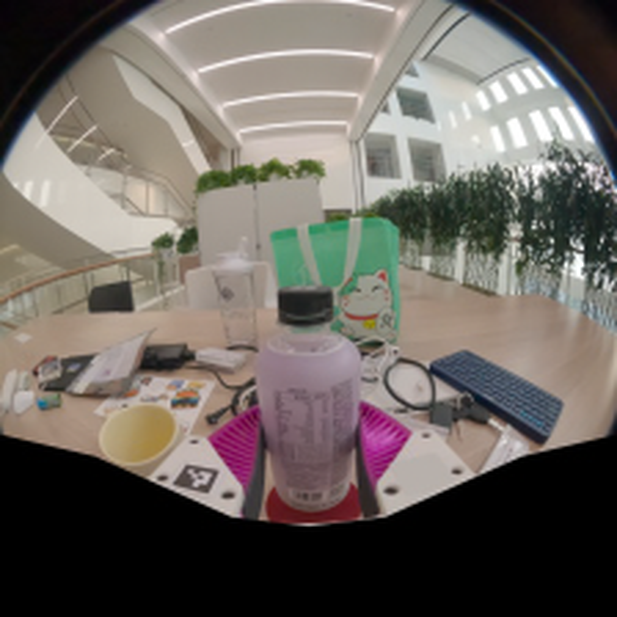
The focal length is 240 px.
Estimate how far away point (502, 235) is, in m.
1.932
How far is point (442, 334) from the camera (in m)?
0.517
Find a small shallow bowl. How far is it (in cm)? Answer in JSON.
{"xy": [139, 431], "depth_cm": 17.7}
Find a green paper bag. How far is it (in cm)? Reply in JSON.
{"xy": [342, 276], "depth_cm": 44.3}
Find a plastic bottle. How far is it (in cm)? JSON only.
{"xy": [309, 409], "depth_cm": 9.5}
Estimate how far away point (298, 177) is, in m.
2.536
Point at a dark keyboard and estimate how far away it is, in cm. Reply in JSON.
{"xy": [497, 392], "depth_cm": 25.8}
